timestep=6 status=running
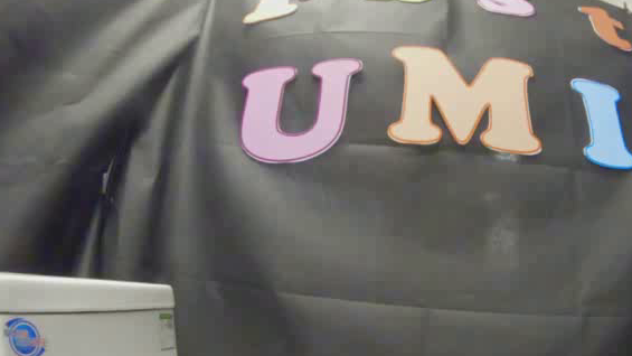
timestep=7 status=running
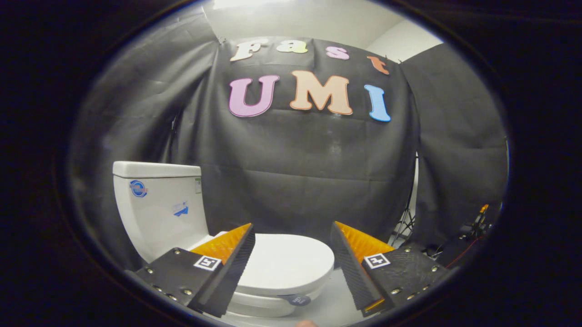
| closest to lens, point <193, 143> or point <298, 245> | point <298, 245> |
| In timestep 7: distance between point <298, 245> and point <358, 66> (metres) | 1.278 |
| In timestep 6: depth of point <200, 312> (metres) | 0.739 |
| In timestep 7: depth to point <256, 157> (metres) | 0.693 |
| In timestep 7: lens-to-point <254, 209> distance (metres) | 0.697 |
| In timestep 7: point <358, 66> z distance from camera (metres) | 0.745 |
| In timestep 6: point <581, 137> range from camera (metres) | 0.721 |
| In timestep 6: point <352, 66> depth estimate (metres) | 0.897 |
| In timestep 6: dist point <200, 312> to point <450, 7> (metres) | 1.144 |
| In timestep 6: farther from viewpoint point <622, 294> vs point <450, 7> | point <450, 7> |
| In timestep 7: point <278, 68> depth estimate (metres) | 0.719 |
